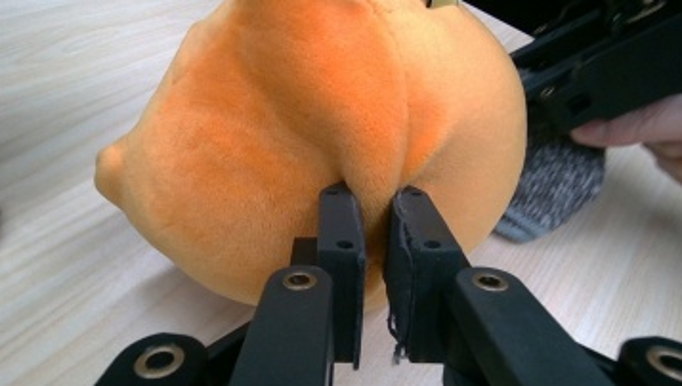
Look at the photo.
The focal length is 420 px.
<question>Where along the depth axis is the orange plush near (293, 111), counting from the camera? Measure in centimeters.</question>
<answer>9.9</answer>
<question>Which is farther out, the spot at pixel (478, 199) or the spot at pixel (197, 299)?</question>
<answer>spot at pixel (197, 299)</answer>
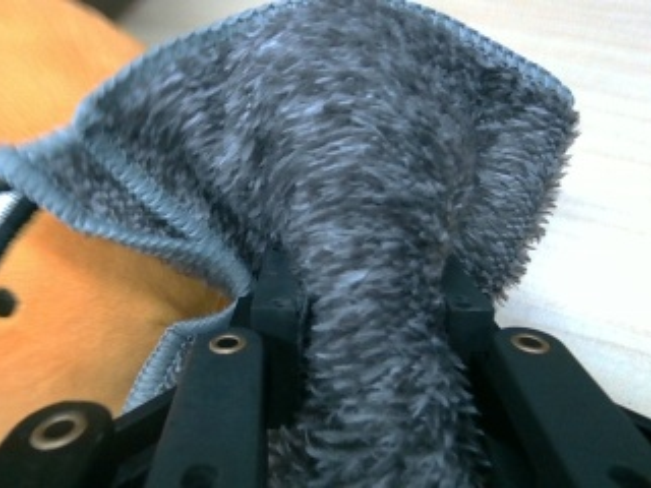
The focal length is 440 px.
<question>Where along the depth axis is the spot at pixel (293, 316), counting from the camera? Measure in centimeters.</question>
<answer>7.2</answer>
<question>Which is farther out, the spot at pixel (383, 98) or the spot at pixel (647, 47)?</question>
<answer>spot at pixel (647, 47)</answer>
